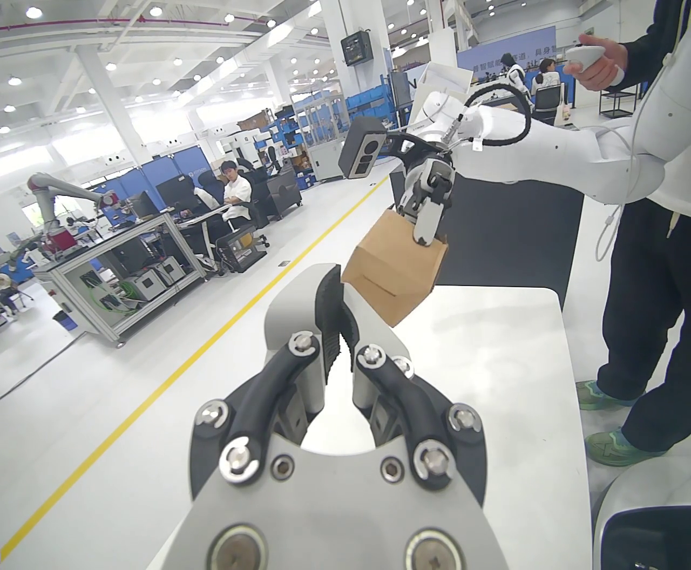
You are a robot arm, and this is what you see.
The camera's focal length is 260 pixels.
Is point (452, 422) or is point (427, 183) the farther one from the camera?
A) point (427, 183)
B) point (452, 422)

A

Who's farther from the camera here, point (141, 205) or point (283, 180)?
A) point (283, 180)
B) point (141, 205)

A

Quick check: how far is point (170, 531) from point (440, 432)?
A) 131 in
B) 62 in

B

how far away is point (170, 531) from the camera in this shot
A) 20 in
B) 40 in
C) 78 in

B

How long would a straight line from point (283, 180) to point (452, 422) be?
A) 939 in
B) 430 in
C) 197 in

C

